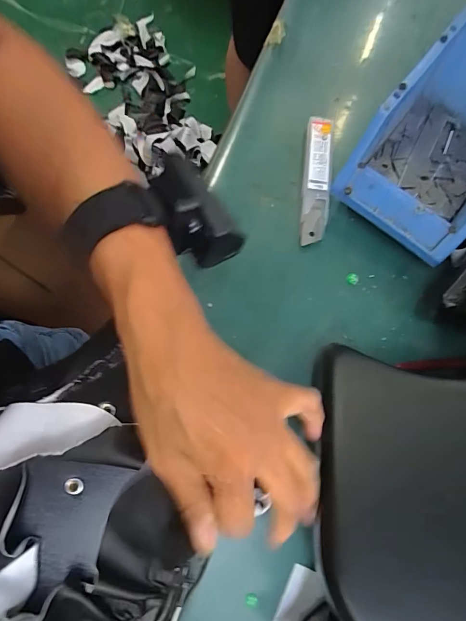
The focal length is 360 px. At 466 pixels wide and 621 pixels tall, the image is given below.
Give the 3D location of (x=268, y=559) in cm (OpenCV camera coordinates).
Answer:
(2.9, 20.3, 26.6)

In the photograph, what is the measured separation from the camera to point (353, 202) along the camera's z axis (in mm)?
343

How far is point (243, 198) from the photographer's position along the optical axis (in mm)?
375

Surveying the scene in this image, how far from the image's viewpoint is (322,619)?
21.8 centimetres

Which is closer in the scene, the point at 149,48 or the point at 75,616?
the point at 75,616

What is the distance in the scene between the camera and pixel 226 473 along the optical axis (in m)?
0.167

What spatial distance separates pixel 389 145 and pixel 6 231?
1.796ft

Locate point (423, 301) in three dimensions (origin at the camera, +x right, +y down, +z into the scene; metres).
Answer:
(0.173, -0.004, 0.339)

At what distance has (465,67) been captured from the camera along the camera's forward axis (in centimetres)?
37.6

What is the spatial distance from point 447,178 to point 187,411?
357 mm

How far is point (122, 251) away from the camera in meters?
0.196

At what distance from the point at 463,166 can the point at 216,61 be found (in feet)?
3.966

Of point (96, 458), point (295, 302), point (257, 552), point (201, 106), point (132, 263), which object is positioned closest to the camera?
point (132, 263)

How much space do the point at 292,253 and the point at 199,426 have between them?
224mm

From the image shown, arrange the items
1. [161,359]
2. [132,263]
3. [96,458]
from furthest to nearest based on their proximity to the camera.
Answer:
[96,458] > [132,263] > [161,359]

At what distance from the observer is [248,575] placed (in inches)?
10.36

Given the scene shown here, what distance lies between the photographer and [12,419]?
231mm

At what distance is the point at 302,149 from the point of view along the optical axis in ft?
1.252

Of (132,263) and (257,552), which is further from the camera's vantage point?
(257,552)

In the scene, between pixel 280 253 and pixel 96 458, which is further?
pixel 280 253

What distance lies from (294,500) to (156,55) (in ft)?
4.782

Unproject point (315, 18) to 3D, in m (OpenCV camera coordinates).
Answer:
(0.091, -0.315, 0.464)

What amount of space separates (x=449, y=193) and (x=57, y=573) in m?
0.457
